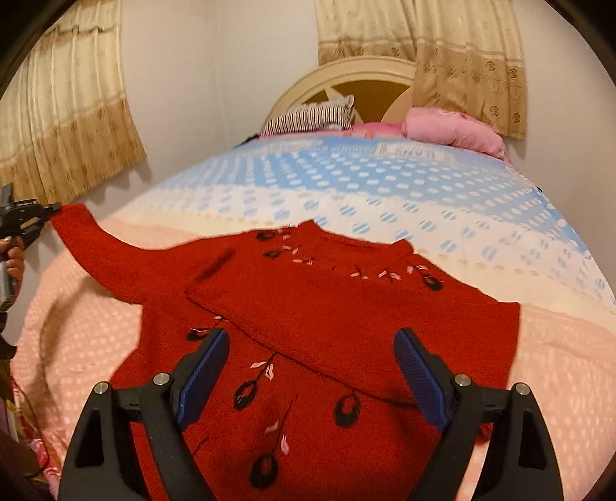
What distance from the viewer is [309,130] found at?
1352mm

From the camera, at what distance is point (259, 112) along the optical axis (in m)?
1.749

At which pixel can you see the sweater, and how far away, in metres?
(347, 308), 0.223 metres

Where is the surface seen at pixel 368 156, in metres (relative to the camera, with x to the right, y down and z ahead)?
(0.193, -0.363, 0.714)

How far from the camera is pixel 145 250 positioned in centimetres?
38.5

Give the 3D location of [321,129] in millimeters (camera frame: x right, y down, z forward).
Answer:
(67, -862, 1326)

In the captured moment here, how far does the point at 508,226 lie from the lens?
334 millimetres

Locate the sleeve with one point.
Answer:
[100,254]

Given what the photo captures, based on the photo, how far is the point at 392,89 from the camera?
1200mm

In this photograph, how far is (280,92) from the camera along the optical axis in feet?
5.123

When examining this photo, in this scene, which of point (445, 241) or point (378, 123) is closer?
point (445, 241)

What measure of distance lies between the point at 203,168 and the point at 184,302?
900 mm

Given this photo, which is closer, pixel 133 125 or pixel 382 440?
pixel 382 440

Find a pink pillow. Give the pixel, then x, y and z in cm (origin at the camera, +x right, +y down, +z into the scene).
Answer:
[454,131], at (69.5, -64.6, 85.3)

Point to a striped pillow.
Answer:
(312,116)

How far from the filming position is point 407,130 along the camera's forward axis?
3.189 ft

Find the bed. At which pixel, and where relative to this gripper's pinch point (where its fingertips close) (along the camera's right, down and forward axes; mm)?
(385, 185), offset (171, -220, 375)

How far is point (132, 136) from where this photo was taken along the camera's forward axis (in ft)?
3.798

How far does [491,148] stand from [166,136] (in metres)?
2.225

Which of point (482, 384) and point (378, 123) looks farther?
point (378, 123)

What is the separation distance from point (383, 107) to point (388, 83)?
0.187 metres

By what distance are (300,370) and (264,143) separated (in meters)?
1.272
